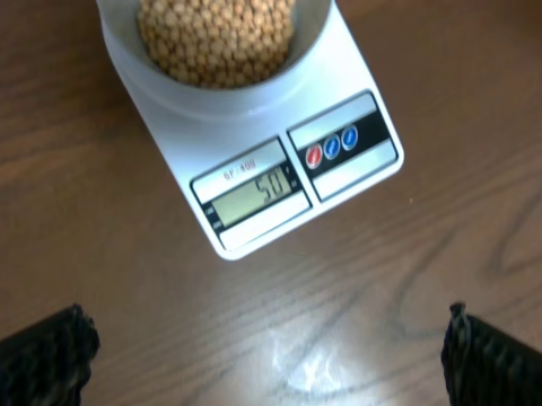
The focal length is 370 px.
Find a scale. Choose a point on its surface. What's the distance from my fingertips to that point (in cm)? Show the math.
Where the fingertips would meet: pixel (269, 333), depth ≈ 9.5 cm
Scale: pixel (278, 146), depth ≈ 24.7 cm
Ahead = object depth − fingertip depth = 24.7 − 9.5 = 15.2 cm
Right of the fingertips ≈ 0.4 cm
Down from the fingertips ≈ -7.2 cm
Total distance = √(ahead² + right² + down²) = √(15.2² + 0.4² + (-7.2)²) = 16.8 cm
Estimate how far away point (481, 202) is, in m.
0.291
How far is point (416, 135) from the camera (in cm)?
28.3
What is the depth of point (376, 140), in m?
0.259
